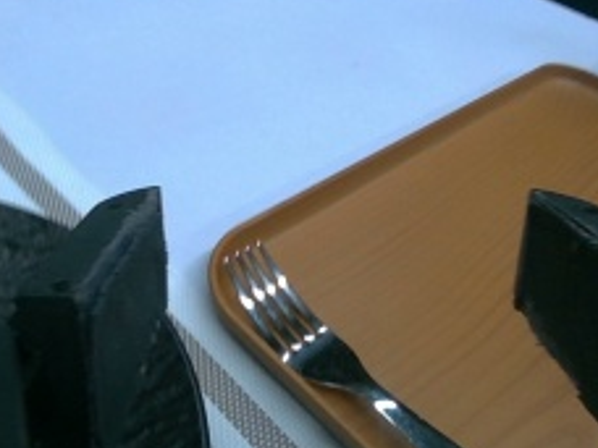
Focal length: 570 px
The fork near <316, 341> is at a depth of 21.1 cm.
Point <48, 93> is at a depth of 30.6 cm.
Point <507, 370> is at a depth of 22.3 cm.
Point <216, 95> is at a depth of 34.0 cm.
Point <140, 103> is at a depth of 31.7 cm.
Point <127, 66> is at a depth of 34.3 cm.
